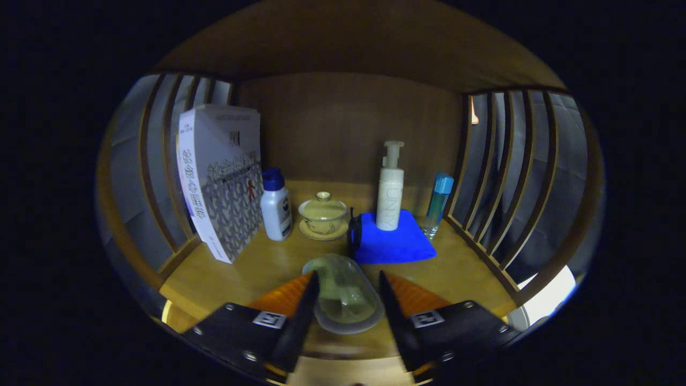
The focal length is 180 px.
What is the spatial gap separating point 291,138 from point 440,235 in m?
0.380

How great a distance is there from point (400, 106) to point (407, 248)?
1.004 ft

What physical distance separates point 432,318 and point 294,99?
0.404 meters

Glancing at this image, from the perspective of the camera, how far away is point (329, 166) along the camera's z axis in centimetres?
35.3

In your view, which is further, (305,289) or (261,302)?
(305,289)

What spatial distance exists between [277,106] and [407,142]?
11.21 inches

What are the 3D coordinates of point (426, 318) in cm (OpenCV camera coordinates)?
(3.8, 6.5, 5.8)

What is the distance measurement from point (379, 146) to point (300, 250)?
267 millimetres

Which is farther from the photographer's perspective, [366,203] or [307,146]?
[366,203]

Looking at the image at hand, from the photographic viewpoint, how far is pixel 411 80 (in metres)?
0.267

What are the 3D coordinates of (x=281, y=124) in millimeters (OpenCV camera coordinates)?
(-136, -178, 310)

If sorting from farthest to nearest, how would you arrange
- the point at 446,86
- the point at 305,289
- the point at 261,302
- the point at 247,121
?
the point at 446,86 → the point at 247,121 → the point at 305,289 → the point at 261,302

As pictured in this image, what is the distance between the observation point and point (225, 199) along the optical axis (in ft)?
0.666

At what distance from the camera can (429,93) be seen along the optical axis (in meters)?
0.277

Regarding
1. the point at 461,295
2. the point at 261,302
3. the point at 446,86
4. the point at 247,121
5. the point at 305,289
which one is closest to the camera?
the point at 261,302

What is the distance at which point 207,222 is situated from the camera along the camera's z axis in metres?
0.171

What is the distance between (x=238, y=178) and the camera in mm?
234

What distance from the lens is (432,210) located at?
0.980 feet

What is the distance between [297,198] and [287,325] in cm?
33.9

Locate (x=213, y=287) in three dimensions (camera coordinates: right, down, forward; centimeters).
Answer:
(-18.6, 13.9, 15.8)

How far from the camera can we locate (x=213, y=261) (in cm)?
20.5

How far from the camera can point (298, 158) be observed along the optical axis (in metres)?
0.344

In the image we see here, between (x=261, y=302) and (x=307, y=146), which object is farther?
(x=307, y=146)
